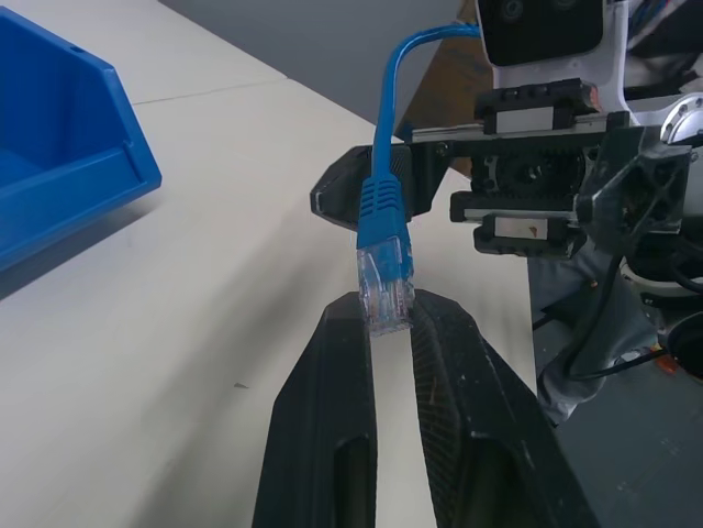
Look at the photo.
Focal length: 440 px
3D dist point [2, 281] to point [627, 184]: 0.240 m.
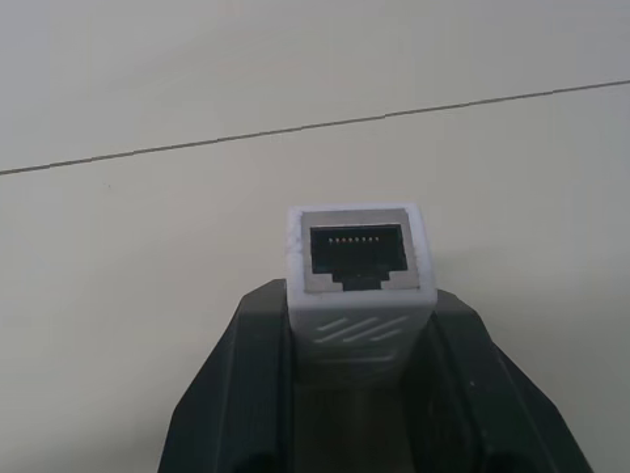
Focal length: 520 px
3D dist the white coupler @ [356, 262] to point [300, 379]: 0.024 m.
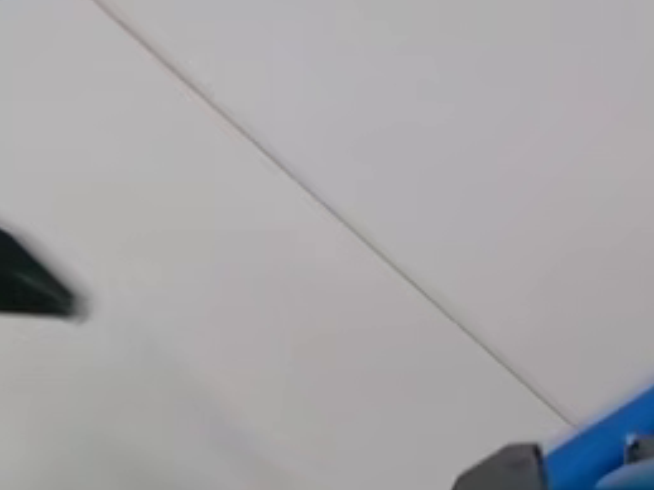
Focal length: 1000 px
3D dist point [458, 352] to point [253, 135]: 0.204 m.
